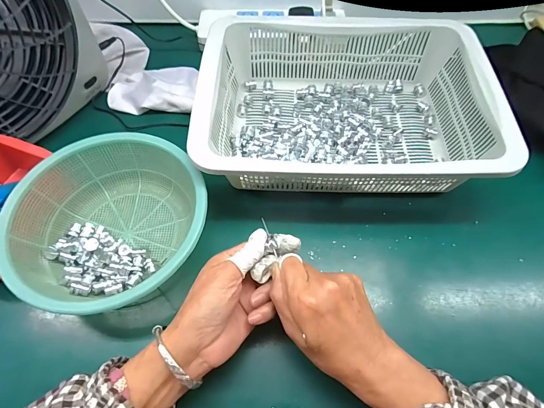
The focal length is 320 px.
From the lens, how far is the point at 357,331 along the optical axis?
9.33 inches

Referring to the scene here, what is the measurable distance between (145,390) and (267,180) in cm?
21.6

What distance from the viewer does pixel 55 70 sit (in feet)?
1.35

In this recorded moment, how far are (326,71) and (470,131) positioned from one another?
221 millimetres

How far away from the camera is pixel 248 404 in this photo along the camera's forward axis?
28.1cm

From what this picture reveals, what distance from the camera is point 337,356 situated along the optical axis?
0.23 meters

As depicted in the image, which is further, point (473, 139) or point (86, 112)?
point (86, 112)

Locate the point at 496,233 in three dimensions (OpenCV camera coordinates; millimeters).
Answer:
(257, 33, 364)

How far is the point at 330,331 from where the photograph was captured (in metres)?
0.23

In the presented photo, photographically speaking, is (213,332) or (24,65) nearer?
(213,332)

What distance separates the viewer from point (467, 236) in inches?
14.22

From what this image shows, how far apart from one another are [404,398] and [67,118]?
0.51m

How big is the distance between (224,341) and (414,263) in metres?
0.22

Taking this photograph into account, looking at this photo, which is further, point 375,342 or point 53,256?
point 53,256

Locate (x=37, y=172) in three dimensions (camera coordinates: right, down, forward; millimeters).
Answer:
(-239, -32, 332)

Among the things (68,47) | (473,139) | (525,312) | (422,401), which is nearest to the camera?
(422,401)

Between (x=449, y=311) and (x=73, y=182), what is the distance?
16.77 inches

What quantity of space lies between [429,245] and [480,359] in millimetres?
118

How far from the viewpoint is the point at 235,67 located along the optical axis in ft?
1.45

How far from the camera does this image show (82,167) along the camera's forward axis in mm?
364

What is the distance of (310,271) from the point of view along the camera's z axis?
0.839 ft

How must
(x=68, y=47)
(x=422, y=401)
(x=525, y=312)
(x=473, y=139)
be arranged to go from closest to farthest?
(x=422, y=401)
(x=525, y=312)
(x=473, y=139)
(x=68, y=47)

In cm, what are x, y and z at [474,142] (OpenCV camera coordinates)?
(23.0, -7.0, 36.3)
